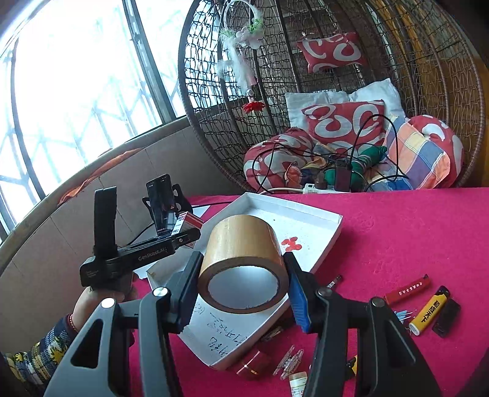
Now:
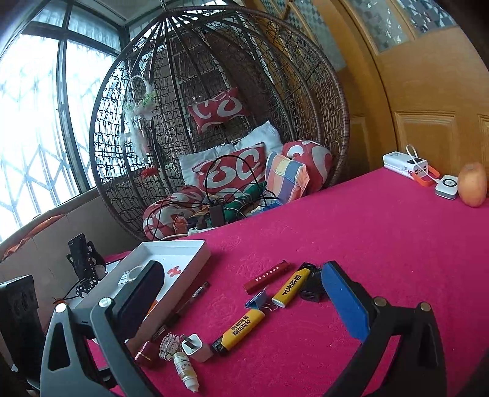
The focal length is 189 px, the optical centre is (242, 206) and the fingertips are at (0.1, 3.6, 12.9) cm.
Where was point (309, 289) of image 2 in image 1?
[440, 321]
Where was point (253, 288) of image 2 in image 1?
[395, 302]
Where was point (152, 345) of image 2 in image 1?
[263, 356]
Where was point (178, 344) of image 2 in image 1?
[299, 360]
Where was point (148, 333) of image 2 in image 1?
[258, 336]
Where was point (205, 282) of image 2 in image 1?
[338, 276]
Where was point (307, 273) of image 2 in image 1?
[444, 301]
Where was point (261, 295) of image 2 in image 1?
[402, 315]
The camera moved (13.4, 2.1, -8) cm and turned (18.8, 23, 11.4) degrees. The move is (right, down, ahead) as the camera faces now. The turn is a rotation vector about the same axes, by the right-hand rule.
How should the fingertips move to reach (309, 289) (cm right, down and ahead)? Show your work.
Match in image 1: (440, 321)
Lens distortion: too large to triangulate
Depth by eye ≈ 20.8 cm
Right of the camera ≈ 8.2 cm
Down from the camera ≈ 10.4 cm
Offset = (right, down, depth) - fingertips = (8.2, 10.4, 20.8) - (0.1, 3.6, 12.9) = (8.1, 6.8, 7.9) cm
Between the fingers? no
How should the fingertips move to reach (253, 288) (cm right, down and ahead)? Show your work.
Match in image 1: (395, 302)
Lens distortion: too large to triangulate
Depth by eye ≈ 26.0 cm
Right of the camera ≈ 1.5 cm
Down from the camera ≈ 12.1 cm
Offset = (right, down, depth) - fingertips = (1.5, 12.1, 26.0) - (0.1, 3.6, 12.9) = (1.4, 8.5, 13.1) cm
Between the fingers? no
